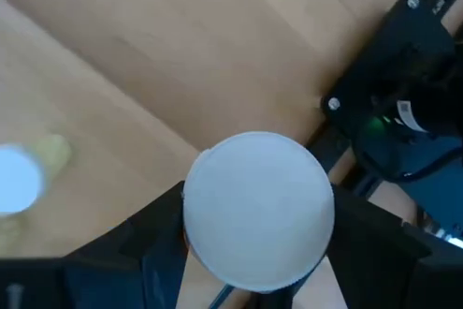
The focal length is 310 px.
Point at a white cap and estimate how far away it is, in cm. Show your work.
Position in the image: (259, 205)
Edge pixels: (259, 132), (259, 290)
Size in the image = 290 - 132 = 158 px
Actual size ≈ 4.5 cm
Distance from the camera = focal length · actual size / size in the image = 310 · 4.5 / 158 = 8.8 cm
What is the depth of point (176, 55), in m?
0.231
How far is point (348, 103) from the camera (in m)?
0.245
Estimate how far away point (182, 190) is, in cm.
9.1
